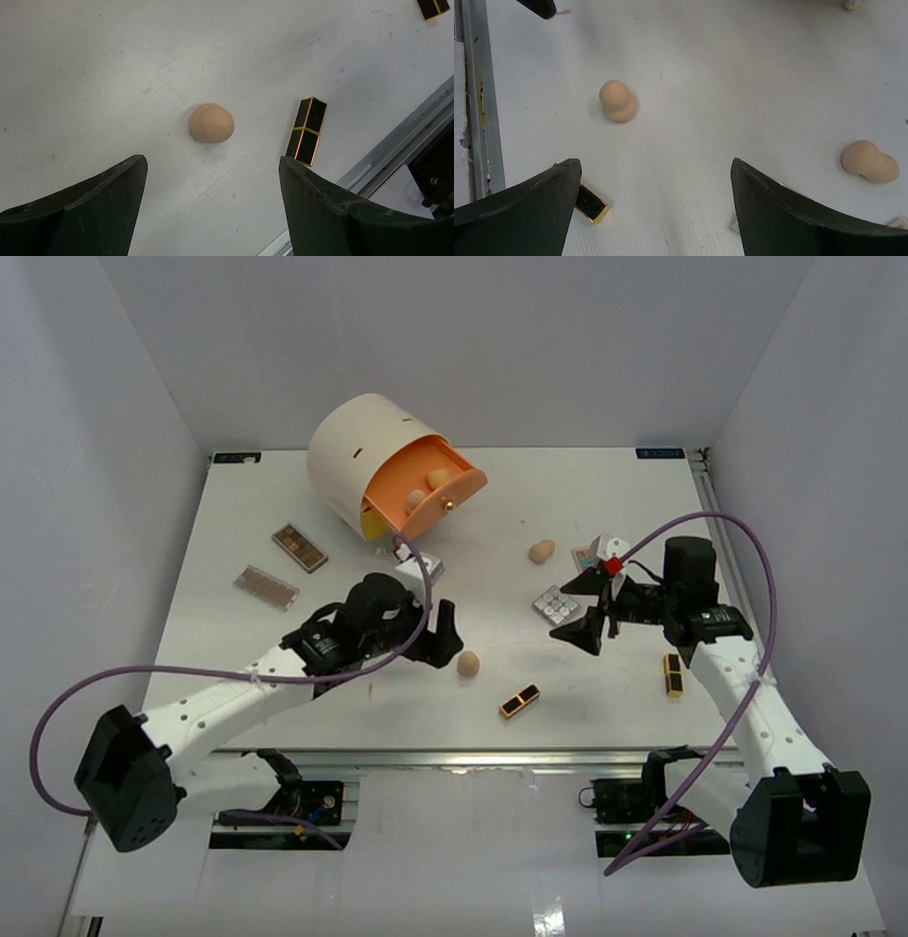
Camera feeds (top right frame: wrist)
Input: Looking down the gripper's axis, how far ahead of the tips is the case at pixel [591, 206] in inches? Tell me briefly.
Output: Approx. 2.0 inches.
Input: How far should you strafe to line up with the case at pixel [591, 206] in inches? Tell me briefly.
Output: Around 2.8 inches to the left.
